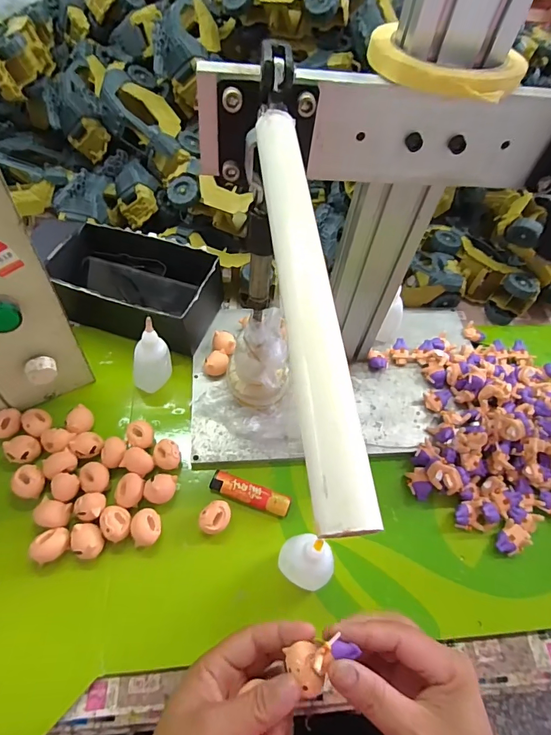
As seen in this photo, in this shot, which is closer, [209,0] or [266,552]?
[266,552]

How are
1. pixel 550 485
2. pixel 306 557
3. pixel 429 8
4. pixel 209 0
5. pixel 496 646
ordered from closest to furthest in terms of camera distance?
1. pixel 429 8
2. pixel 306 557
3. pixel 496 646
4. pixel 550 485
5. pixel 209 0

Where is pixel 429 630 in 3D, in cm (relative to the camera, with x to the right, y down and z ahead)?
(13.6, 23.1, 36.1)

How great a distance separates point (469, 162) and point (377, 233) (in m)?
0.083

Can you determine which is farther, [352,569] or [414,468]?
[414,468]

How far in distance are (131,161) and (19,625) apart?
0.528 meters

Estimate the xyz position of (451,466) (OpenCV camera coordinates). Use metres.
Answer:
(0.176, 0.100, 0.412)

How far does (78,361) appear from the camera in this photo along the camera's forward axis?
423 millimetres

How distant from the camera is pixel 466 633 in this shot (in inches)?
14.22

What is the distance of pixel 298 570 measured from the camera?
324mm

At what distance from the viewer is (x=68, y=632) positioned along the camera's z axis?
328 mm

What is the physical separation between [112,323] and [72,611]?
33.3cm

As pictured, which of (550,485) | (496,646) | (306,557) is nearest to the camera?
(306,557)

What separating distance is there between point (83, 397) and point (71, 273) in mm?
162

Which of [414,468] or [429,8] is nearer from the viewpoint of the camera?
[429,8]

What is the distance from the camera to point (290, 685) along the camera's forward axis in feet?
0.838

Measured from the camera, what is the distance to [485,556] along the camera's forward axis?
1.310 ft

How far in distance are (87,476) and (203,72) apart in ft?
1.089

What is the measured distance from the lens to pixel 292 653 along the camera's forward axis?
0.272 meters

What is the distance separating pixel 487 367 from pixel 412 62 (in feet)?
1.186

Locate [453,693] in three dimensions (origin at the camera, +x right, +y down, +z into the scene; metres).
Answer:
(0.107, 0.197, 0.249)

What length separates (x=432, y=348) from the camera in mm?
504

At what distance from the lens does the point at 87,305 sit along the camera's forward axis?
51.9cm
